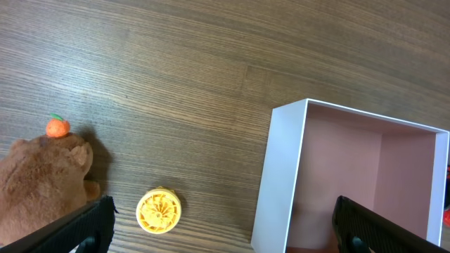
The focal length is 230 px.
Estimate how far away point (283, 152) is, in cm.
26.2
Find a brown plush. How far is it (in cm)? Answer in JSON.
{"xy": [46, 190], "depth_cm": 20.1}
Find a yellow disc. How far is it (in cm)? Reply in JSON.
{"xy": [158, 209], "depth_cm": 26.6}
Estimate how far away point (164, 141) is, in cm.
29.6
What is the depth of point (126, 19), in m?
0.296
